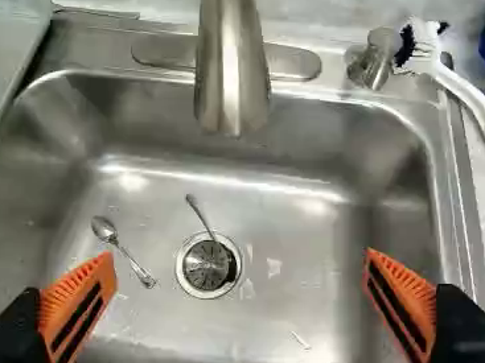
Please estimate how far the drain @ (x=208, y=265) lies from the small spoon @ (x=102, y=226). Give it in inches. Round it. Number only. Answer: 8
What depth does the camera see the drain @ (x=208, y=265) at, in inches? Round it. Number only. Answer: 21
How wide is the drain @ (x=208, y=265), for grasping purposes, in inches? Round it. Number only. Answer: 4
